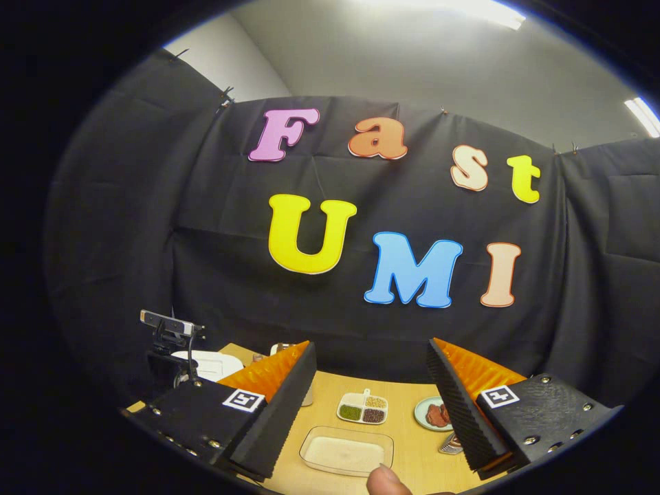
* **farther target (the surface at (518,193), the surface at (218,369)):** The surface at (518,193)
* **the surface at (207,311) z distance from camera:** 84.6 cm
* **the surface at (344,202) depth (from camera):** 79.4 cm
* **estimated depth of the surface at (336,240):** 79.7 cm
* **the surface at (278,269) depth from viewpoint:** 82.6 cm
